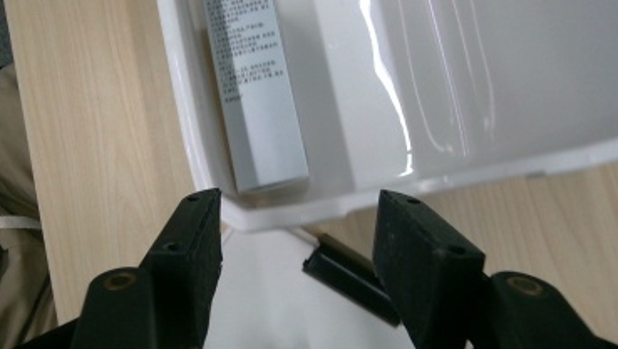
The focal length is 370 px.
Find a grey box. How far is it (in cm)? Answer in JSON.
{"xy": [255, 89], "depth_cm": 17.6}
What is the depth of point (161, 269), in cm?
7.1
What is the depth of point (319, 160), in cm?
26.3
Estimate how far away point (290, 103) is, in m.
0.174
